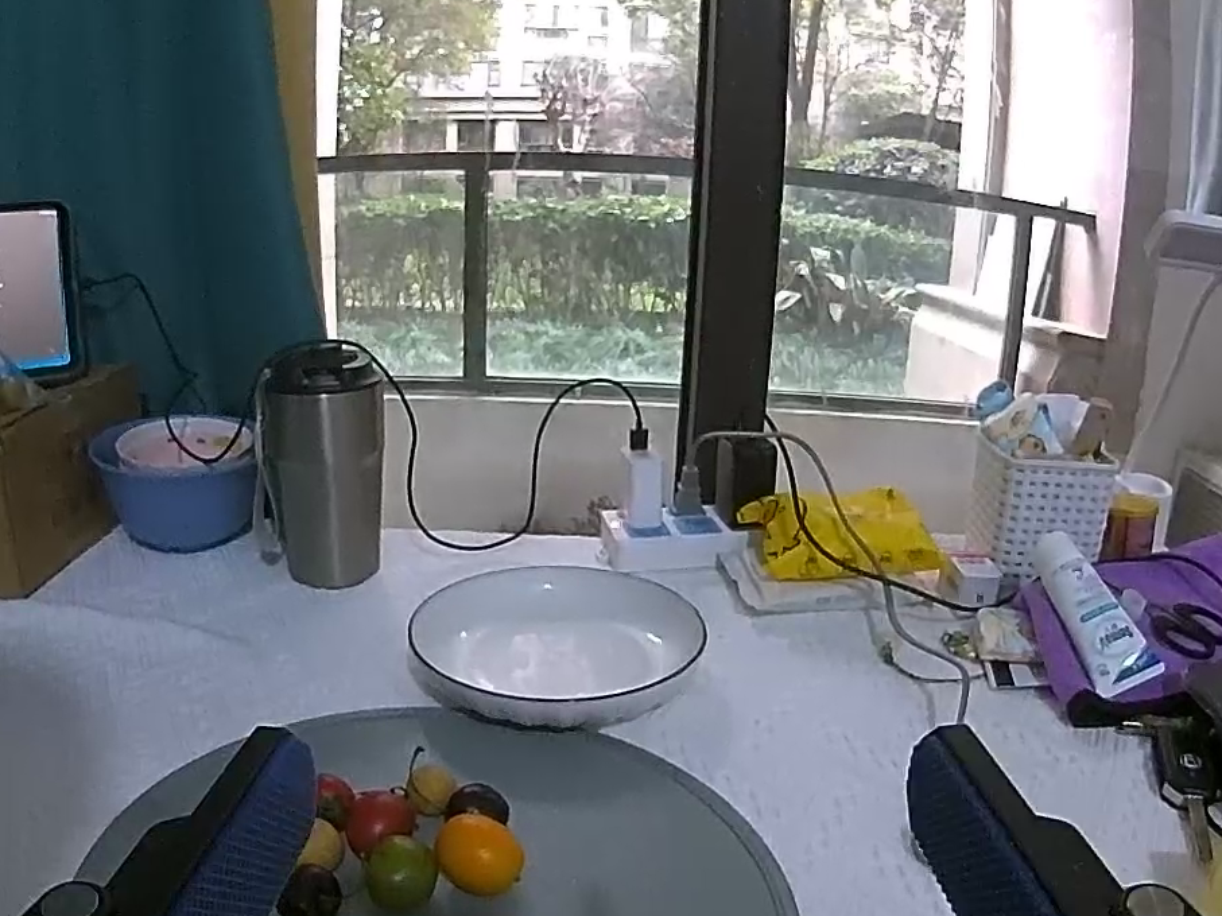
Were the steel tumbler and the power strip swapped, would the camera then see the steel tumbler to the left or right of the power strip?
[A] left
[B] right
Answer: [B] right
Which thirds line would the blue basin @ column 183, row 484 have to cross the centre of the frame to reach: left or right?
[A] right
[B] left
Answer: [A] right
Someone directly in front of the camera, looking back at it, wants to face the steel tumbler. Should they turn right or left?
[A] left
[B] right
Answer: [B] right
